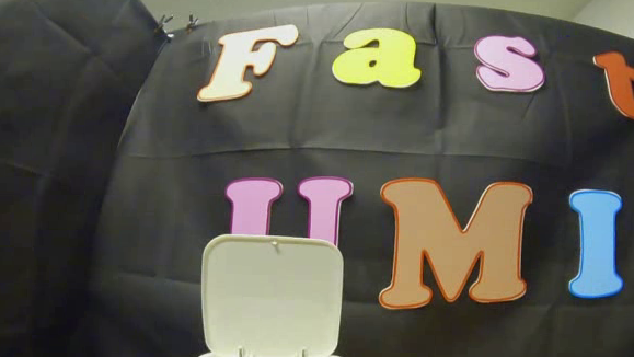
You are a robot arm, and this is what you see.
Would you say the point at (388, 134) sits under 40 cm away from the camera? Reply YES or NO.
NO

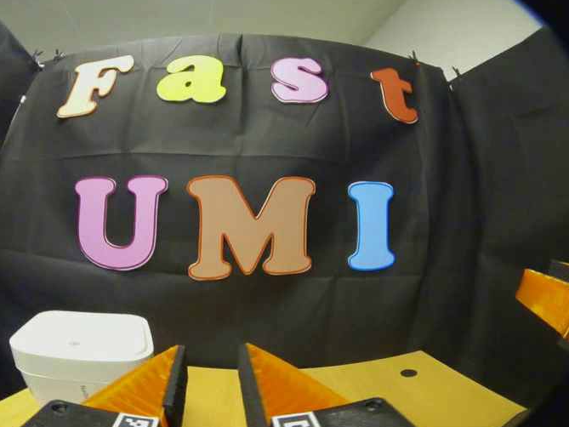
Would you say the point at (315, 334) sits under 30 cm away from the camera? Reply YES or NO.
NO

